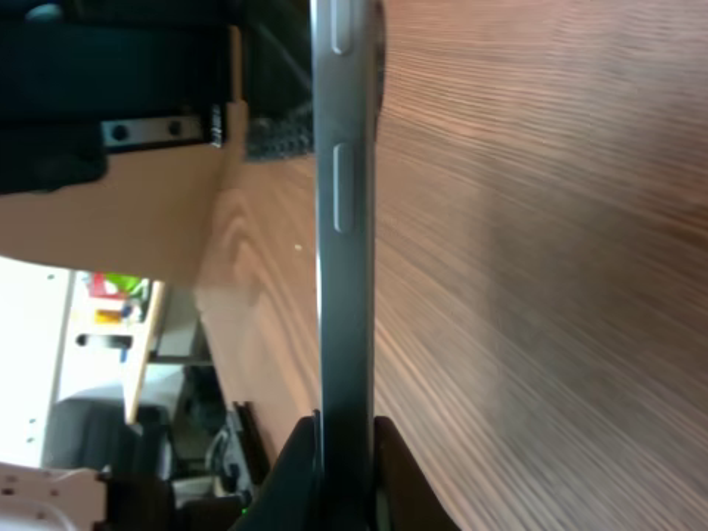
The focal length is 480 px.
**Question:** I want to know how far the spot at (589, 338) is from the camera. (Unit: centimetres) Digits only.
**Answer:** 20.6

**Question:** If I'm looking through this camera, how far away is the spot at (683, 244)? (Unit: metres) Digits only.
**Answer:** 0.179

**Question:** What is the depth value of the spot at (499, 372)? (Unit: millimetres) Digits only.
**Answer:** 245

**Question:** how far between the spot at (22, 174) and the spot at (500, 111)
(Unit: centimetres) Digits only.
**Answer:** 23.1

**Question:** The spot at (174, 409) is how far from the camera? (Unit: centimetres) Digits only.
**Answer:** 270.0

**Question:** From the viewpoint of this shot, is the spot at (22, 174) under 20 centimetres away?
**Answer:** Yep.

